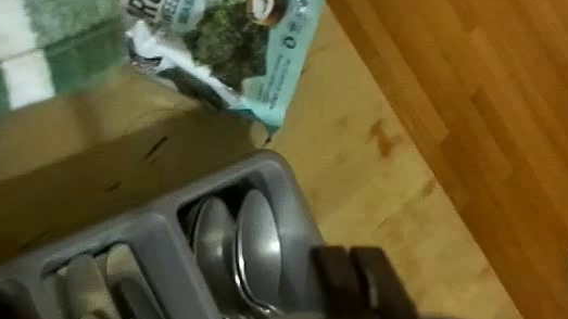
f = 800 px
Measured from the camera, the packet near x=225, y=8 is 383 millimetres away.
The photo places pixel x=488, y=60 at a depth of 1898 millimetres.
For pixel x=324, y=183 versus pixel x=278, y=167, closer to the camera is pixel x=278, y=167.
